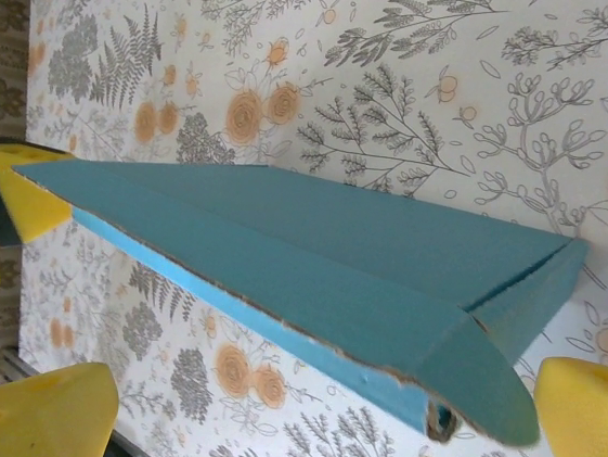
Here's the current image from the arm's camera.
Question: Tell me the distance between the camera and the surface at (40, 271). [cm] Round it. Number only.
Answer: 61

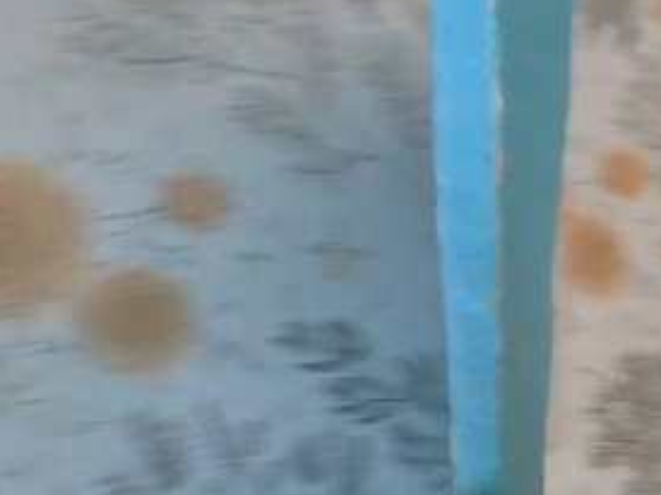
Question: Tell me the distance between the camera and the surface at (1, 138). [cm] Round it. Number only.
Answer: 27

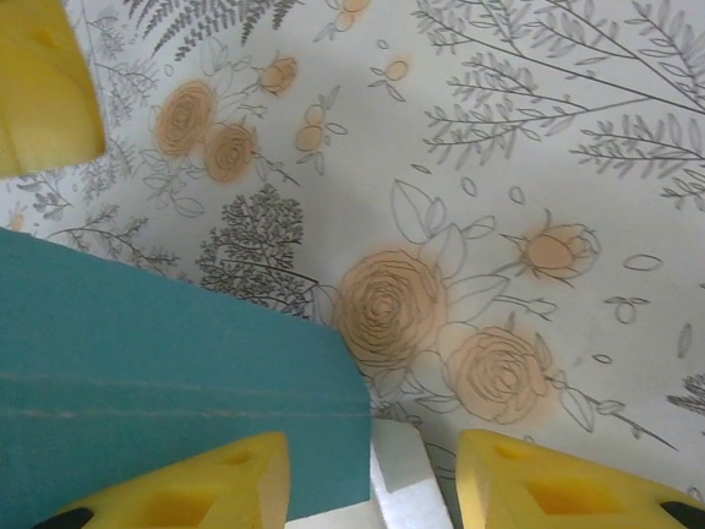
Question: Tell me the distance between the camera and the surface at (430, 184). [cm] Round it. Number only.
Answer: 16

